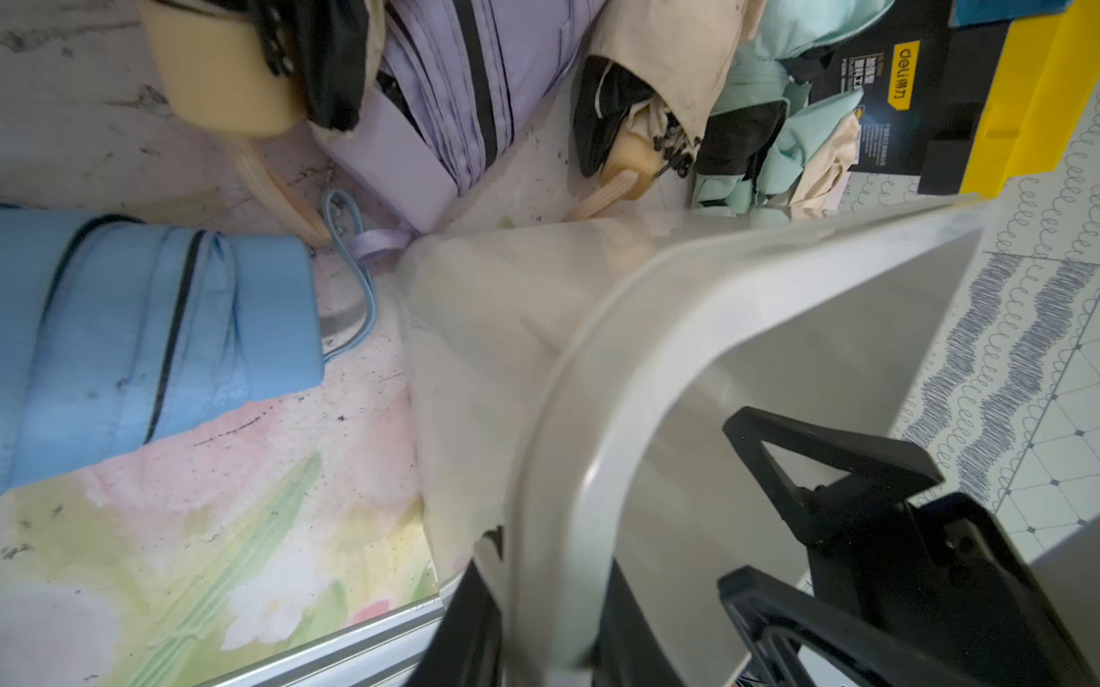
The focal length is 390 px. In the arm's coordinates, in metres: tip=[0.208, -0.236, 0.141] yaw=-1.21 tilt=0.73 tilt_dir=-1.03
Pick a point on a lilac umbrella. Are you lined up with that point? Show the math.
Lilac umbrella: at (452, 89)
Going straight down, the gripper lands at: (368, 377)
Offset right in the picture ≈ 0.032 m
Offset up in the picture ≈ 0.110 m
Picture right, in the arm's axes = (cos(yaw), sin(yaw)) = (cos(-1.21), sin(-1.21)) = (0.353, -0.936)
Picture up, in the arm's axes = (-sin(yaw), cos(yaw)) = (0.936, 0.353)
Move = offset right * picture right + offset up * picture up = 0.032 * (0.353, -0.936) + 0.110 * (0.936, 0.353) = (0.114, 0.009) m
Goal = tip + move = (0.208, -0.236) + (0.114, 0.009) = (0.322, -0.227) m
Distance to move = sqrt(0.114^2 + 0.009^2) = 0.114 m
Lined up (within 0.02 m)? 0.114 >= 0.02, so no
